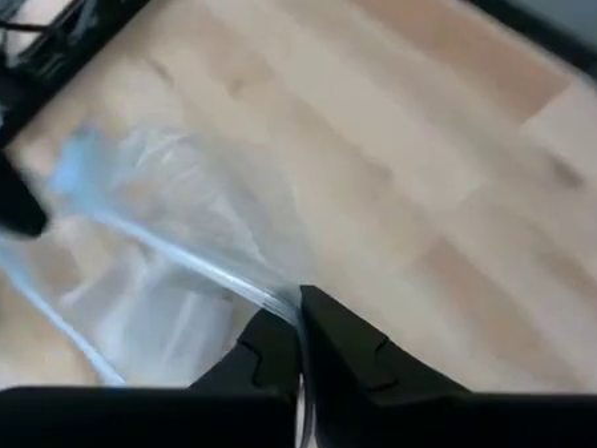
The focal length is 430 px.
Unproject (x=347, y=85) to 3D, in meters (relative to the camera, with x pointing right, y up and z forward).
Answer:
(0.040, 0.114, 0.363)

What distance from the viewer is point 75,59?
1.524 ft

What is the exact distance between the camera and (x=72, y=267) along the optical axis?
401mm

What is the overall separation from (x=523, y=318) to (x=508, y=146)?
117 millimetres

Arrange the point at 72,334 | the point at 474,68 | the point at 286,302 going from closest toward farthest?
the point at 286,302, the point at 474,68, the point at 72,334

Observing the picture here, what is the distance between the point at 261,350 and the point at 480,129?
11.76 inches

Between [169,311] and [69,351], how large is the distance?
0.14m

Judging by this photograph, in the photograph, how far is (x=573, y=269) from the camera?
0.28 meters

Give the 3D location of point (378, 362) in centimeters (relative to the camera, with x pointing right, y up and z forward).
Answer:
(1.2, -2.1, 6.8)

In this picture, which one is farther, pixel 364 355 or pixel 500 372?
pixel 500 372

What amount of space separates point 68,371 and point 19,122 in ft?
0.97

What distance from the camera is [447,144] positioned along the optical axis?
326 millimetres

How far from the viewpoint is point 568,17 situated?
0.32 m

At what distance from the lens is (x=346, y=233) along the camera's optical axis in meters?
0.33

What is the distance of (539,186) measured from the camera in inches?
11.81

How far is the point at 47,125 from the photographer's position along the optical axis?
0.47 metres

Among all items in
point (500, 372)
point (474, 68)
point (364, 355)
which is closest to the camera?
point (364, 355)

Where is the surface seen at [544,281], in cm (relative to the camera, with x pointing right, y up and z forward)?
(15.4, -3.6, 28.5)

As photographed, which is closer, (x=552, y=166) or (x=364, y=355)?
(x=364, y=355)

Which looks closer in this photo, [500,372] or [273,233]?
[500,372]

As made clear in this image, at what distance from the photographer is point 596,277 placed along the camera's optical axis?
10.92 inches

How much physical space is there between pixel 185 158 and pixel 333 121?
0.14m

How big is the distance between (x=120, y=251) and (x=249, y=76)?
201mm
